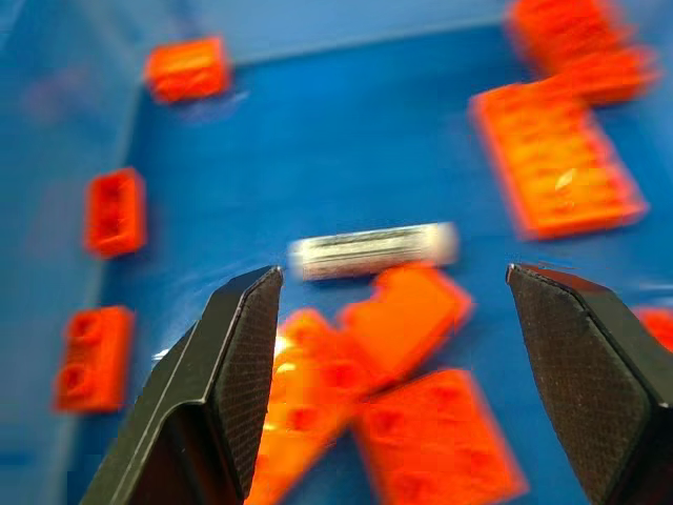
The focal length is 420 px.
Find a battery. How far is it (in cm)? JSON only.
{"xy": [349, 255], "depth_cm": 14.4}
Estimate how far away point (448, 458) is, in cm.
10.6
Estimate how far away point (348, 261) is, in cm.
14.4
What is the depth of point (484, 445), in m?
0.107
